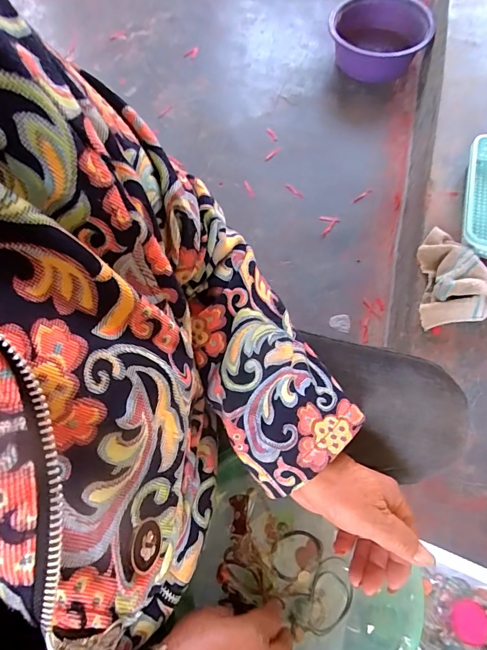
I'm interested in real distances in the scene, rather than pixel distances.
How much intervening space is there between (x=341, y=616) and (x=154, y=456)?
12.98 inches

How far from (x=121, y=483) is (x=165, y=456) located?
28 millimetres

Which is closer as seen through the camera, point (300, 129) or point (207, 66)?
point (300, 129)

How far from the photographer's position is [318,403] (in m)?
0.330

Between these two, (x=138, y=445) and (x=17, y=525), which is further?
(x=138, y=445)

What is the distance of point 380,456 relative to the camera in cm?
35.5

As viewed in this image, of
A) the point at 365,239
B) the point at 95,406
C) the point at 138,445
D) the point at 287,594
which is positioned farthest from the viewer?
the point at 365,239

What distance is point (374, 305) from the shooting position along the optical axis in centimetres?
87.7

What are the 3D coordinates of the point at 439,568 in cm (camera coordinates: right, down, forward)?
(24.6, 30.4, 48.8)

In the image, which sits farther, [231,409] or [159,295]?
[231,409]

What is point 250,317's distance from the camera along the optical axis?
0.319 m

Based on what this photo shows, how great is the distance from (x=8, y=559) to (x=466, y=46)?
1.202 metres

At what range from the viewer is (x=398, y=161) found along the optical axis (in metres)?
1.010

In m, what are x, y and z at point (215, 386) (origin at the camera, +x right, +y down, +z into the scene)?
(-0.023, 0.051, 0.320)

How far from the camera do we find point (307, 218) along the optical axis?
0.997 m

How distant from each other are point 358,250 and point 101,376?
85.5 cm

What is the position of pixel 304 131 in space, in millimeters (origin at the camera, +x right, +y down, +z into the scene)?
(177, -558, 1103)

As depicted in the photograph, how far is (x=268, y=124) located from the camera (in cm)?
112.4

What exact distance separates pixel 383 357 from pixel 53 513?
0.325 metres

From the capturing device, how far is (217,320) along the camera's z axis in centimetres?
31.5

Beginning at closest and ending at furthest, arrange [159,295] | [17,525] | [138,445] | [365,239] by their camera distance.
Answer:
[17,525] → [138,445] → [159,295] → [365,239]

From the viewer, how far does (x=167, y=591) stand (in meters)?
0.291
